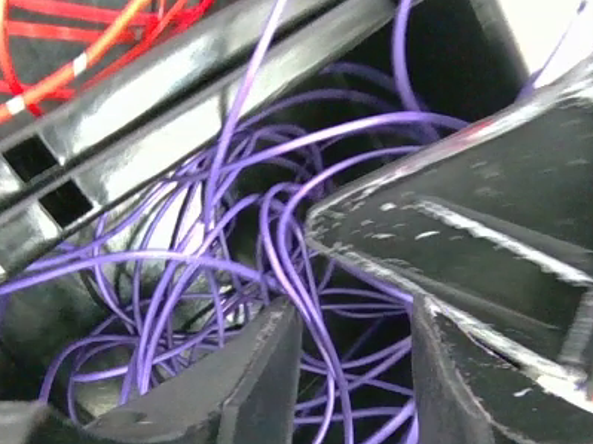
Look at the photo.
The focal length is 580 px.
Prompt: Between the point at (110, 112) and the point at (430, 183), which is further from where the shot was taken?
Response: the point at (430, 183)

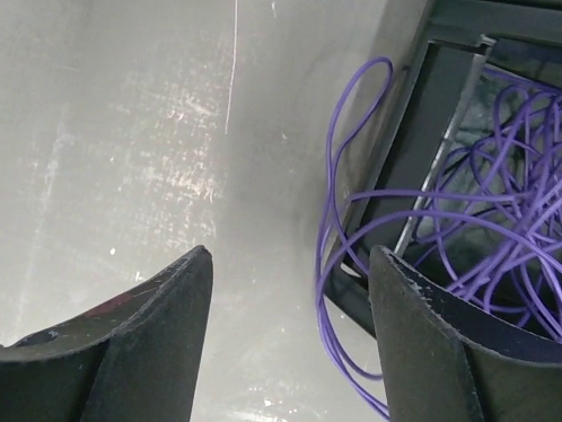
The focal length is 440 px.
Prompt: Between the point at (453, 316) and the point at (61, 186), which is further from where the shot was taken?
Response: the point at (61, 186)

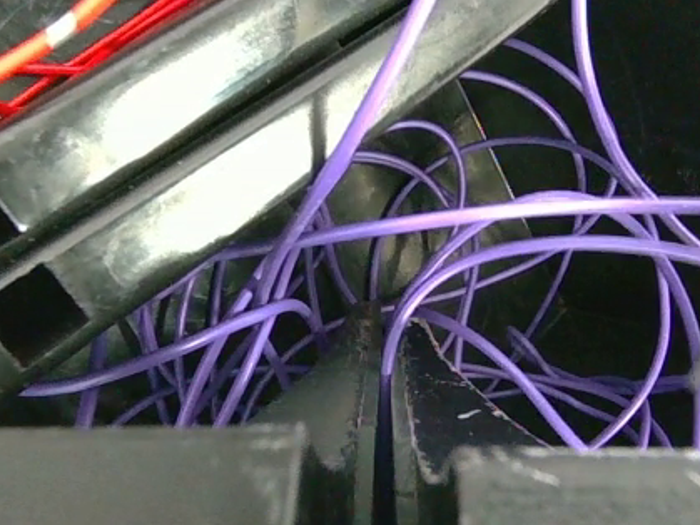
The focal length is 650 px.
Prompt: Between the point at (294, 132) and the point at (55, 425), which is further from where the shot was taken?
Response: the point at (55, 425)

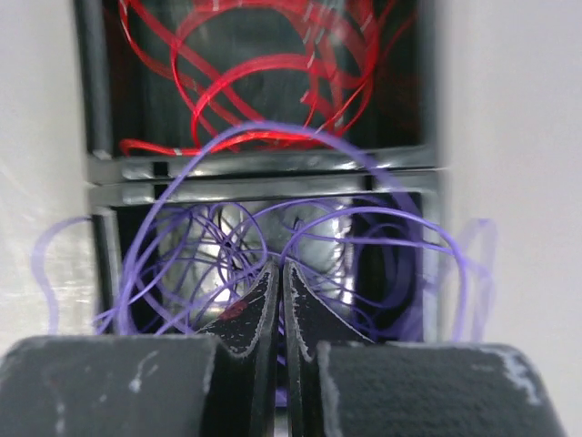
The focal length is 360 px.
Prompt: Between the point at (261, 335) and the point at (466, 23), which is further from where the shot was taken?
Response: the point at (466, 23)

